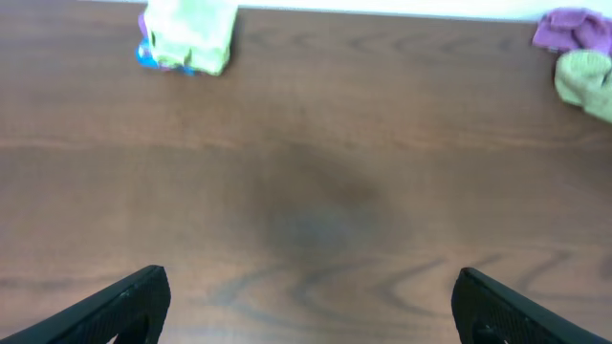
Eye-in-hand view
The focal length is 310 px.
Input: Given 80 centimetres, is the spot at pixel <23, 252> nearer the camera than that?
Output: Yes
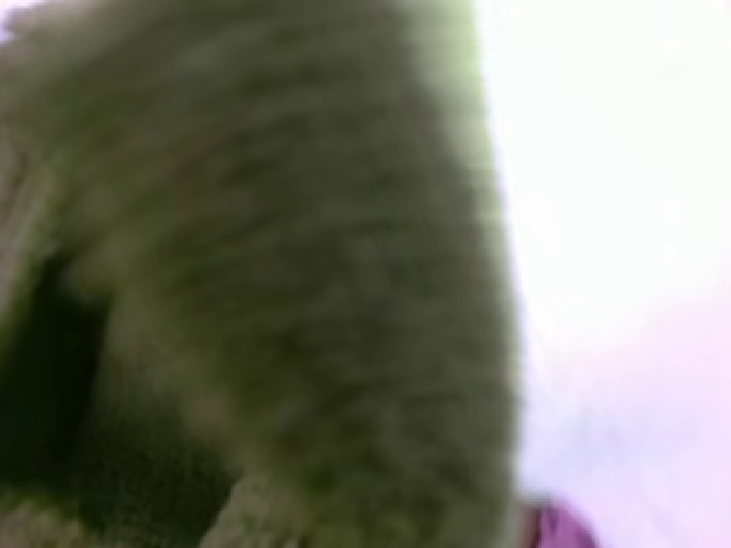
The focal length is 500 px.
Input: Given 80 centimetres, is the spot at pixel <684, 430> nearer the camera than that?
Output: Yes
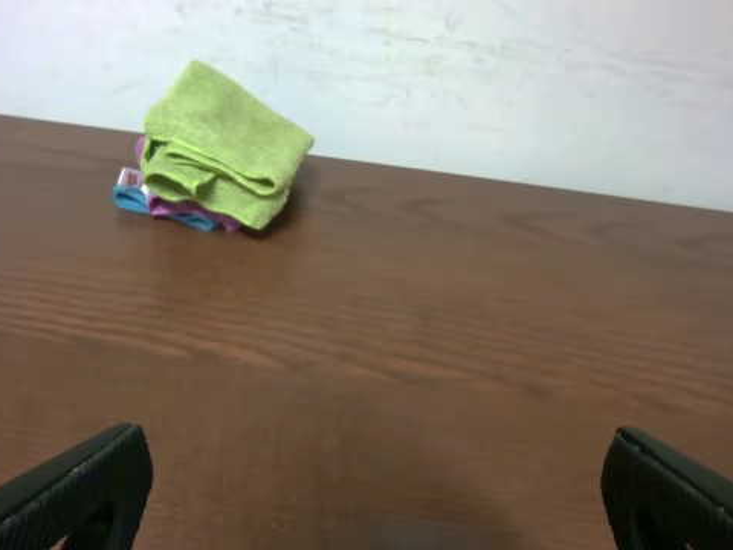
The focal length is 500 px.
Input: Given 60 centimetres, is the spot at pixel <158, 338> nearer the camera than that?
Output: Yes
